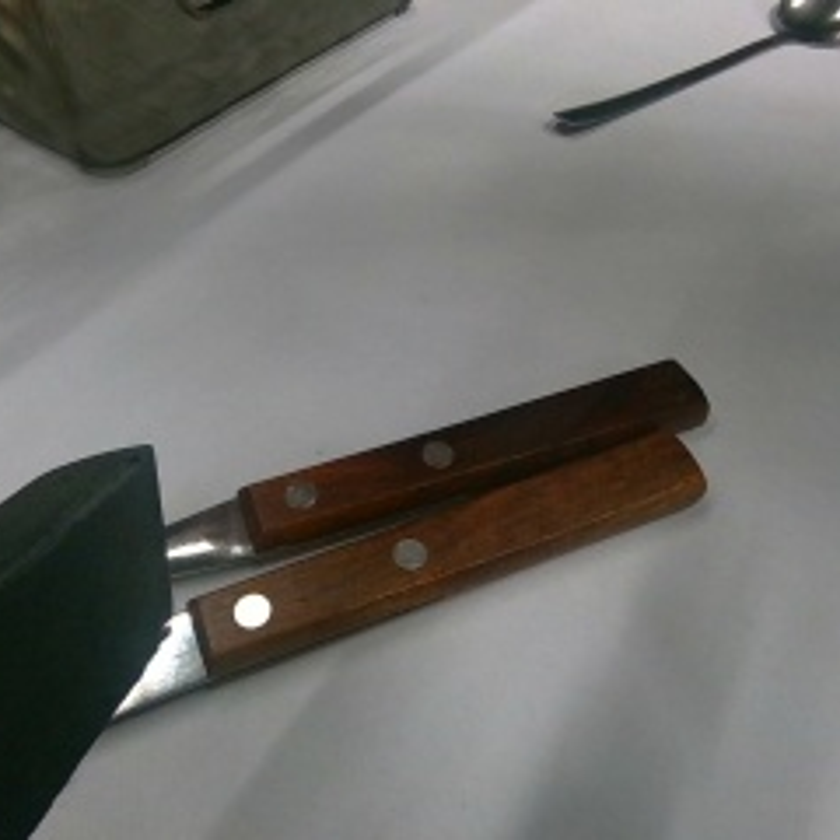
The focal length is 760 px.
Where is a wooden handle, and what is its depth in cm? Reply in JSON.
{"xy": [334, 593], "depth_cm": 12.8}
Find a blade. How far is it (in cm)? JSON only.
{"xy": [173, 673], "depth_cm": 12.1}
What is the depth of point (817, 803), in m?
0.126
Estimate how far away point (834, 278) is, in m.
0.213
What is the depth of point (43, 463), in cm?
14.8
